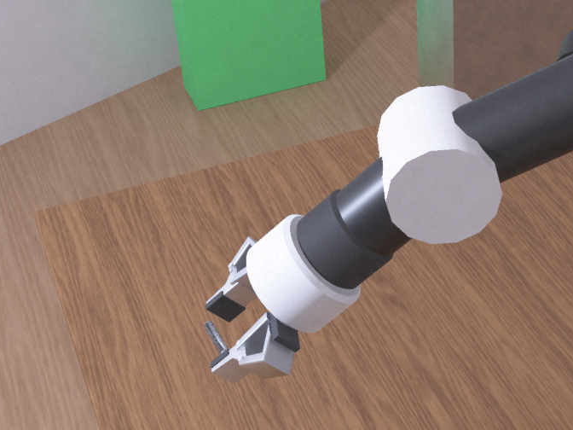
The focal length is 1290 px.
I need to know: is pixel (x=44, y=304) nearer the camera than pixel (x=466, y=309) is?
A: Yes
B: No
B
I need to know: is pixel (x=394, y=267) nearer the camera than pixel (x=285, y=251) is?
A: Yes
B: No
B
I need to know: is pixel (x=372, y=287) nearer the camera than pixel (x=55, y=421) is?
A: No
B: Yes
B
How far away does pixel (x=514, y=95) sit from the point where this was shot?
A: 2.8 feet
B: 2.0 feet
A
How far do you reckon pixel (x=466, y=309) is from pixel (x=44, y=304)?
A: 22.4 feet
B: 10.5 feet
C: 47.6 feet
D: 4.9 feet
D
